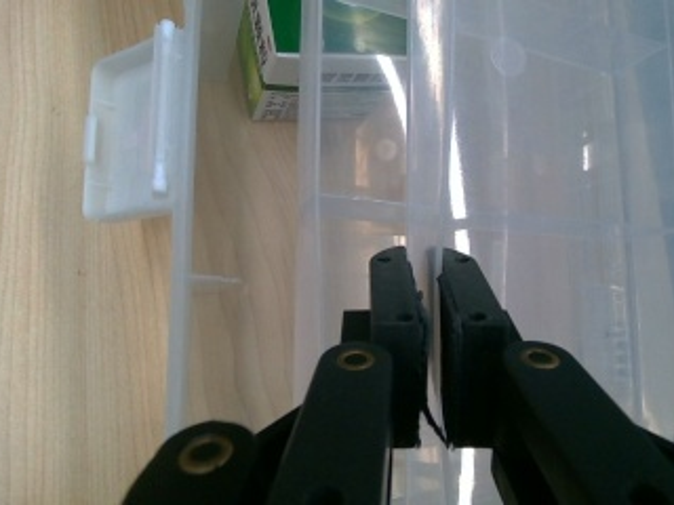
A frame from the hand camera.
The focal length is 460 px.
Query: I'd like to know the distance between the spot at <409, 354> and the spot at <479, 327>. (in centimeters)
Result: 1.3 cm
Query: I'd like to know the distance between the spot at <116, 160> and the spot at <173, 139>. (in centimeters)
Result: 4.6 cm
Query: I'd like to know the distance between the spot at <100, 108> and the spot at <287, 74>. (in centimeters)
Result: 8.2 cm
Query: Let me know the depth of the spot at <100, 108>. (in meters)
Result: 0.200 m
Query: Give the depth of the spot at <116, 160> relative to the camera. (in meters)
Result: 0.194 m
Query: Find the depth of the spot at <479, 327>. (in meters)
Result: 0.076 m
